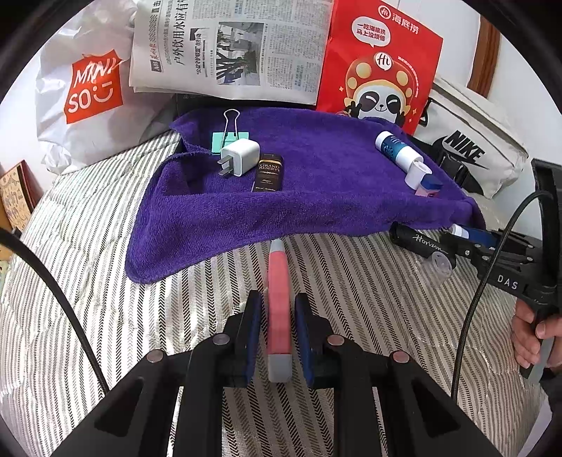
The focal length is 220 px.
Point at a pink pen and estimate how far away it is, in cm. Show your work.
Position in the image: (279, 306)
Opposite edges: (268, 311), (291, 310)
Apparent span = sqrt((291 - 268)**2 + (311 - 310)**2) = 23 px
Actual span ~ 1.2 cm
Depth = focal length * actual span / apparent span = 220 * 1.2 / 23 = 11.5 cm
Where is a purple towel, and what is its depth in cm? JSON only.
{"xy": [316, 183], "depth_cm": 20.3}
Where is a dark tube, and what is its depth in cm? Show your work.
Position in the image: (269, 172)
Opposite edges: (255, 171), (283, 175)
Apparent span = sqrt((283 - 255)**2 + (175 - 171)**2) = 28 px
Actual span ~ 2.5 cm
Depth = focal length * actual span / apparent span = 220 * 2.5 / 28 = 19.6 cm
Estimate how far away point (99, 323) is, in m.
0.099
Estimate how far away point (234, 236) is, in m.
0.145
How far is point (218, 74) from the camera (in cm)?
20.0
